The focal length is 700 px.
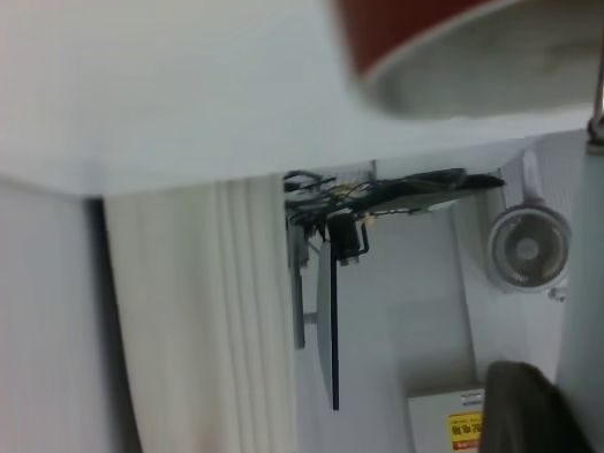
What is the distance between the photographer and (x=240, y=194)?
74.9 centimetres

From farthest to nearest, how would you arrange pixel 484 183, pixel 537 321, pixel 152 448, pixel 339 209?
pixel 537 321 > pixel 339 209 > pixel 484 183 > pixel 152 448

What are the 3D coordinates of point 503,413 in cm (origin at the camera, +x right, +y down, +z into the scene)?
(3.1, 2.9, 10.8)

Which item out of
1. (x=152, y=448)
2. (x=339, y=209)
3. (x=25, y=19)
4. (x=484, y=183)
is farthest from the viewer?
(x=339, y=209)

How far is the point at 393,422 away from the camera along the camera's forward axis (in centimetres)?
313.8

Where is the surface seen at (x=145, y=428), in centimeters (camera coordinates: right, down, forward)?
(-15.7, 20.4, 71.2)

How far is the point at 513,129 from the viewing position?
67.0cm

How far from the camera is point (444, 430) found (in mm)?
3089

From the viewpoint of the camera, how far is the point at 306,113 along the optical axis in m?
0.471

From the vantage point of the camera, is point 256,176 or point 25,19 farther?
point 256,176

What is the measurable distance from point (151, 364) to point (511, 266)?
6.386 ft

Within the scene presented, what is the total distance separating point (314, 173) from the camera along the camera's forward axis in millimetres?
1275

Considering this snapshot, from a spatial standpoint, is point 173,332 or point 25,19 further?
point 173,332

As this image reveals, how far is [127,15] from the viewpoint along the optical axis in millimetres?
271

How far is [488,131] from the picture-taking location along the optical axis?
2.178 feet

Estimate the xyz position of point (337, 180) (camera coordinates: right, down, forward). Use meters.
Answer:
(0.070, -0.092, 1.386)

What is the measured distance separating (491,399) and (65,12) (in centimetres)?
21.5

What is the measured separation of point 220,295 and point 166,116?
330 mm

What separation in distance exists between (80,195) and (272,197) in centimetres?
20.7

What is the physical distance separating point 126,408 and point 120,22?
0.580 m

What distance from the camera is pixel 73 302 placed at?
657 millimetres

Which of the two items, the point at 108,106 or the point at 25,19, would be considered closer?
the point at 25,19

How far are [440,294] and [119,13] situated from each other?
299.0 centimetres
